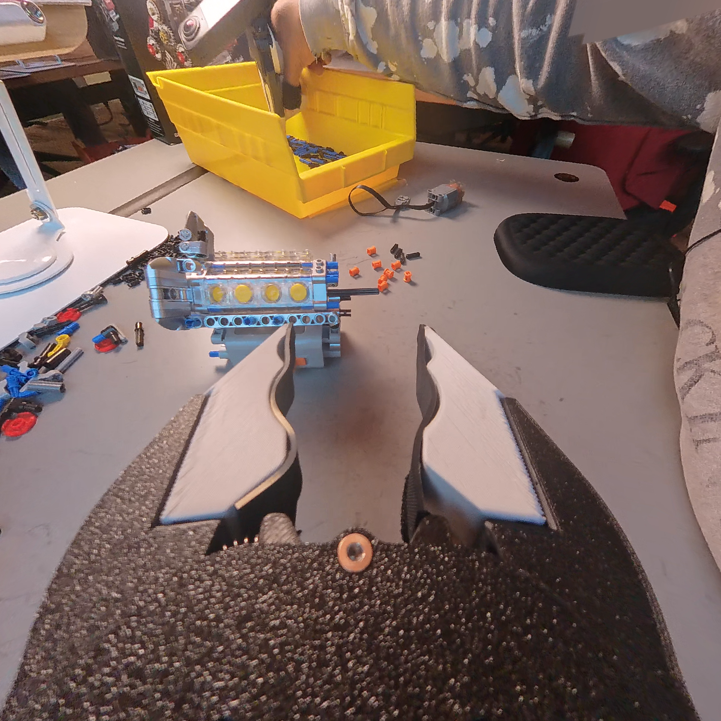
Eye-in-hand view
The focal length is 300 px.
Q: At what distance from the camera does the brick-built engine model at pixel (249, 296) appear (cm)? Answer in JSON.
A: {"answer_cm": 17.7}
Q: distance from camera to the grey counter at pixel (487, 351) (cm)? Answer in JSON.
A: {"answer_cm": 24.2}
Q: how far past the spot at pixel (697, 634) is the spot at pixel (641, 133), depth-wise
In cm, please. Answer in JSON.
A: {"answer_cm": 56.4}
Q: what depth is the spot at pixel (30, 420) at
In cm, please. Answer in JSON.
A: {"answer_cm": 19.0}
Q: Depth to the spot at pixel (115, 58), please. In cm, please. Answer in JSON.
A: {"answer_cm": 134.7}
